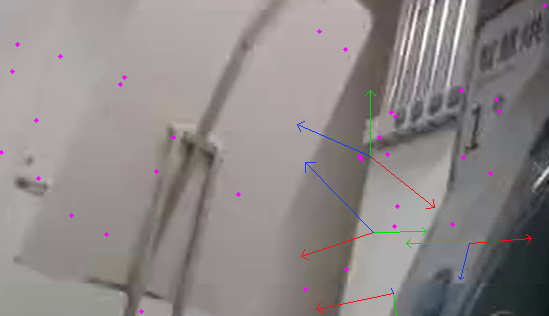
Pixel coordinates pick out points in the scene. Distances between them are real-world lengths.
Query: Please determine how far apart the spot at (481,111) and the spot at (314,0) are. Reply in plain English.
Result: Taking depth into account, the spot at (481,111) and the spot at (314,0) are 1.26 m apart.
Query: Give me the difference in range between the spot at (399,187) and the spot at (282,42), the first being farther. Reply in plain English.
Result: The depth of the spot at (399,187) minus the depth of the spot at (282,42) comes out to 0.38 m.
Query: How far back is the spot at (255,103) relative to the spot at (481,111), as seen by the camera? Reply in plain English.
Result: The extra depth of the spot at (255,103) over the spot at (481,111) is 1.20 m.
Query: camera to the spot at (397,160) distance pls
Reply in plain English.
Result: In camera coordinates, the spot at (397,160) has a depth of 2.03 m.
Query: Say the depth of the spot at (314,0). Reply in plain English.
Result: From the viewpoint of this photo, the spot at (314,0) is 1.61 m away.
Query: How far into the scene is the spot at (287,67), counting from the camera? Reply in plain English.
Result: The camera sees the spot at (287,67) at a depth of 1.62 m.
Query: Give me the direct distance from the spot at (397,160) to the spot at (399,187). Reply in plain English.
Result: Between the spot at (397,160) and the spot at (399,187), the distance is 0.10 m.
